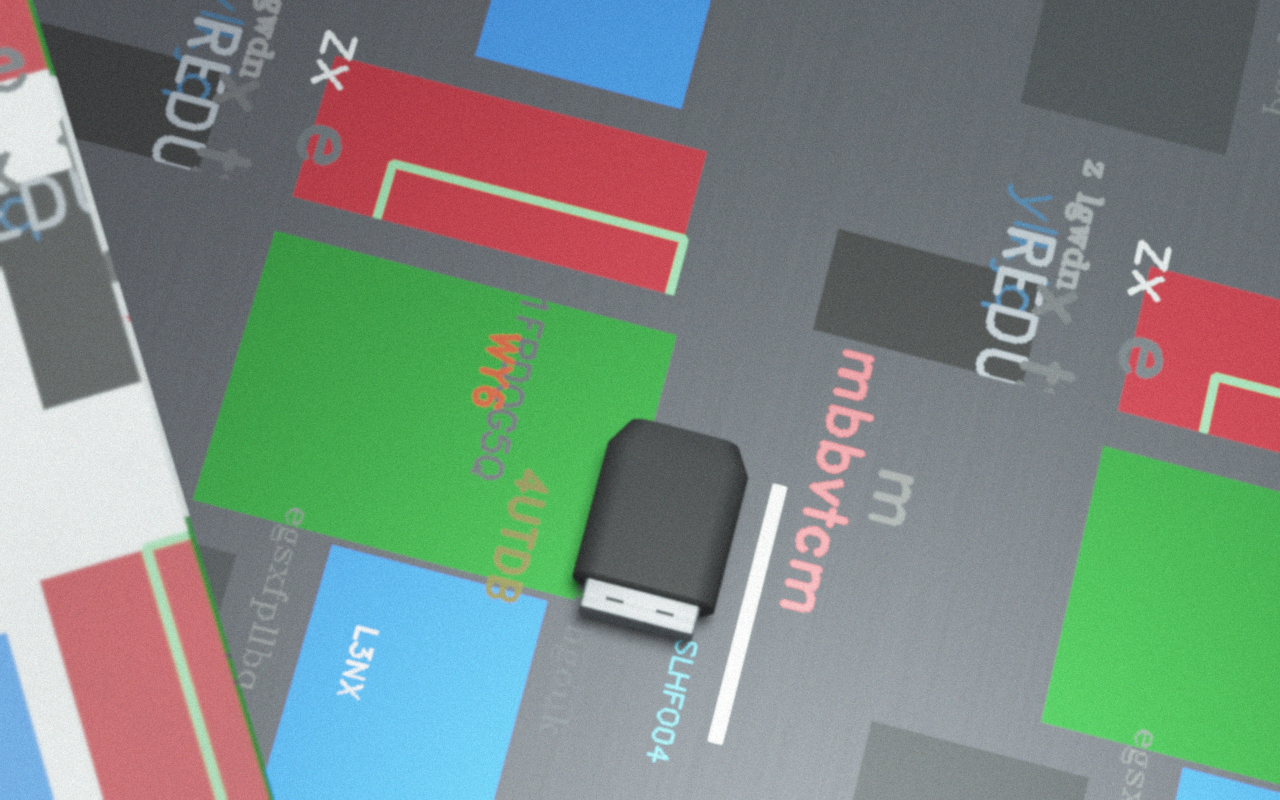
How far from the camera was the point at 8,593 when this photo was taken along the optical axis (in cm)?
46.5

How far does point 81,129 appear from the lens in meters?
0.809

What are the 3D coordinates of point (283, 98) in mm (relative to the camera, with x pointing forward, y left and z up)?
(814, 80, 67)

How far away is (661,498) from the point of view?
2.549 ft

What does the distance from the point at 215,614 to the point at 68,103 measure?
14.35 inches

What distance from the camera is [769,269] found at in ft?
2.651

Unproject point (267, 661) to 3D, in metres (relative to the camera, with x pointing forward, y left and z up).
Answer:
(0.775, 0.079, -0.056)

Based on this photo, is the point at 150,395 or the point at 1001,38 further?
the point at 1001,38

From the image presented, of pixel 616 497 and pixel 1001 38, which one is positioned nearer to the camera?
pixel 616 497

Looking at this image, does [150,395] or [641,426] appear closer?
[150,395]

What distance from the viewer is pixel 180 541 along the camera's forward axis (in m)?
0.468

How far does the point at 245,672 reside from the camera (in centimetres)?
77.4

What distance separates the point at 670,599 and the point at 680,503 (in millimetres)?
21

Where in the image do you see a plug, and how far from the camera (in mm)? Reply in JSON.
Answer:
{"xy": [660, 528], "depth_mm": 775}

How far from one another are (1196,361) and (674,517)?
12.5 cm

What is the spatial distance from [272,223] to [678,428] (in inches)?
4.04

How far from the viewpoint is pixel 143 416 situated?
18.63 inches

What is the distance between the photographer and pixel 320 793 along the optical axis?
2.517 ft
